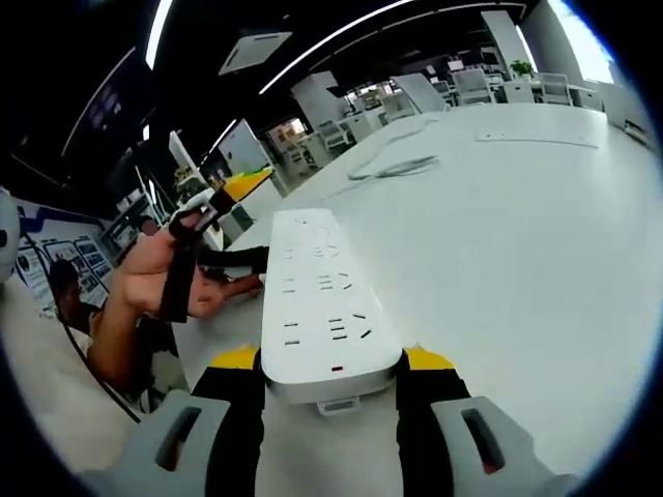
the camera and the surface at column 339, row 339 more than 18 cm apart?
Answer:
No
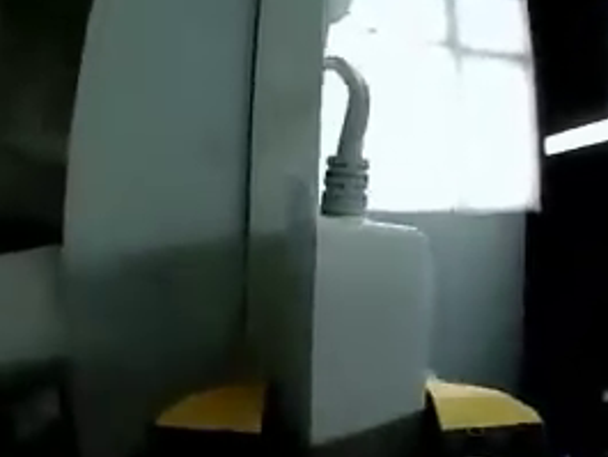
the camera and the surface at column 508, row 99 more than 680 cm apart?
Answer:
No
